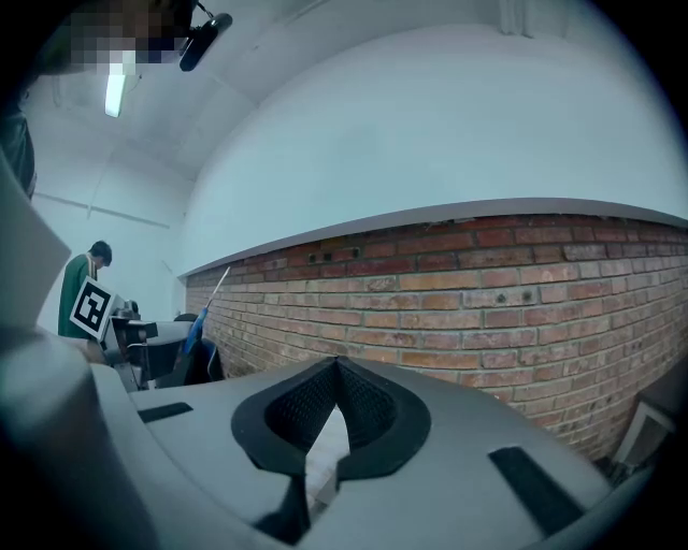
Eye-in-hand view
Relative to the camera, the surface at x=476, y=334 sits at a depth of 36.7 cm.
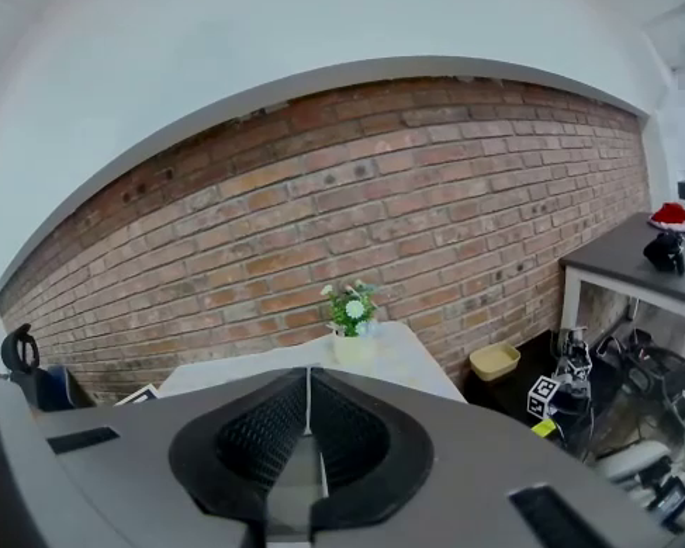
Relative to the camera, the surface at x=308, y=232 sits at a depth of 56.1 cm.
